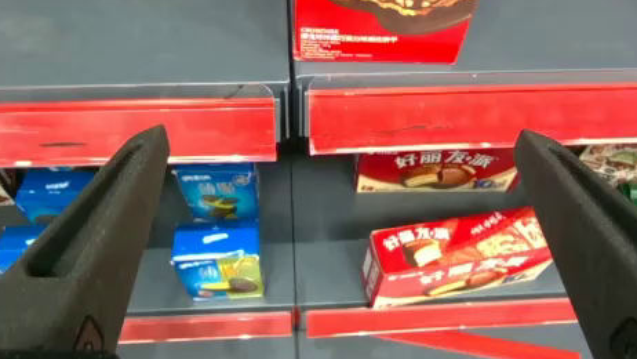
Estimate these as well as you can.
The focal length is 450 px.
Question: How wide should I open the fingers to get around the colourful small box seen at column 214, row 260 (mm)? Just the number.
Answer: 95

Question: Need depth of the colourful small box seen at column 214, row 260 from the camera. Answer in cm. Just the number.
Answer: 50.0

